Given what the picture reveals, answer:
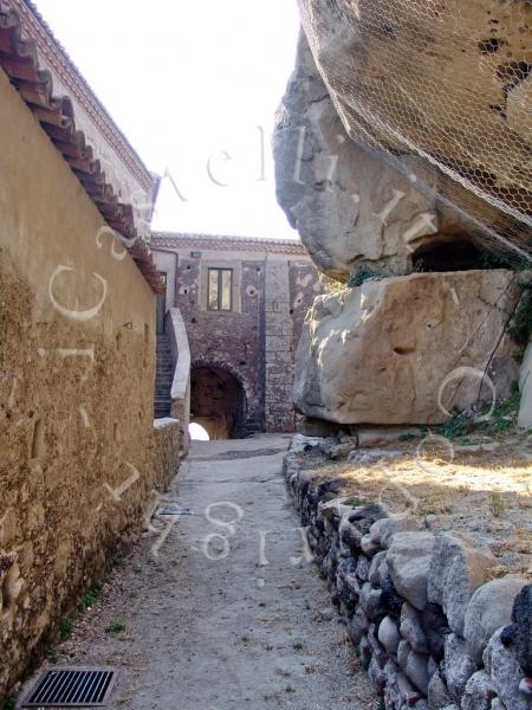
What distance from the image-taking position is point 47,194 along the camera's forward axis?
3.43 m

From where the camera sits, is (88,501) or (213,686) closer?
(213,686)

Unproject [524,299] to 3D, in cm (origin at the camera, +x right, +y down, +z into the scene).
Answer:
(318, -68, 748)

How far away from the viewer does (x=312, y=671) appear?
10.9 feet

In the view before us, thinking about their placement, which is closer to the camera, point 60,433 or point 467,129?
point 60,433

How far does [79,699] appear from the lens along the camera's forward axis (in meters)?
2.95

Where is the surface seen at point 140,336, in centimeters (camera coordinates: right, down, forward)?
(-133, -19, 643)

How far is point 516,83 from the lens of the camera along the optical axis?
5.89m

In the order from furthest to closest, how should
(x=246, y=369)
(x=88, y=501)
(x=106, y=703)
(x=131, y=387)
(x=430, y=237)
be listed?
(x=246, y=369)
(x=430, y=237)
(x=131, y=387)
(x=88, y=501)
(x=106, y=703)

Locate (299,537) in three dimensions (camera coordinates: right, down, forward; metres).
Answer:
(0.34, 1.84, 6.14)

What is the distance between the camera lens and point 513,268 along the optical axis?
7910 millimetres

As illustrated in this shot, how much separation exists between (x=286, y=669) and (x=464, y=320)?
5.51 meters

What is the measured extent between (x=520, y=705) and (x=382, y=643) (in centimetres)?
138

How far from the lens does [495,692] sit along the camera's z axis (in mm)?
1691

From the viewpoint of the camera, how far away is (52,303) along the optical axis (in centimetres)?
352

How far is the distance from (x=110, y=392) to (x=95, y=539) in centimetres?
119

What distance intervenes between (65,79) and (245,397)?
9.58 m

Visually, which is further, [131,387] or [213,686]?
[131,387]

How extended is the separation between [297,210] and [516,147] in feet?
13.5

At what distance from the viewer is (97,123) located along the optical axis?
14.3 metres

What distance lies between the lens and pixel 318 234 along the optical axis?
959 cm

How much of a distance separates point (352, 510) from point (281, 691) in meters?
1.25

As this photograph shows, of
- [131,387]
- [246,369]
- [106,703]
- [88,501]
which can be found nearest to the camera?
[106,703]
